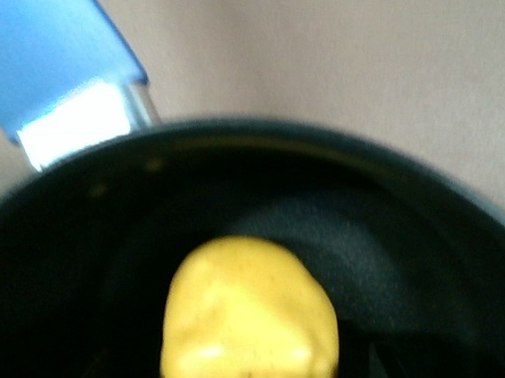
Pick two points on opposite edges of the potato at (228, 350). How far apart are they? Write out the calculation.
True size ~ 5.2 cm
Opposite edges: (161, 350), (339, 350)
Size in the image = 339 - 161 = 178 px
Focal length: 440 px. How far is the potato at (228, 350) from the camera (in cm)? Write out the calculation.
Distance from the camera = focal length * true size / size in the image = 440 * 5.2 / 178 = 12.9 cm
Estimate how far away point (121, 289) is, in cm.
16.7
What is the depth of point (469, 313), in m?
0.149
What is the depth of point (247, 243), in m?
0.140
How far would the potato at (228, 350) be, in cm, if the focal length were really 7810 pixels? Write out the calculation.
Distance from the camera = focal length * true size / size in the image = 7810 * 5.2 / 178 = 228.2 cm
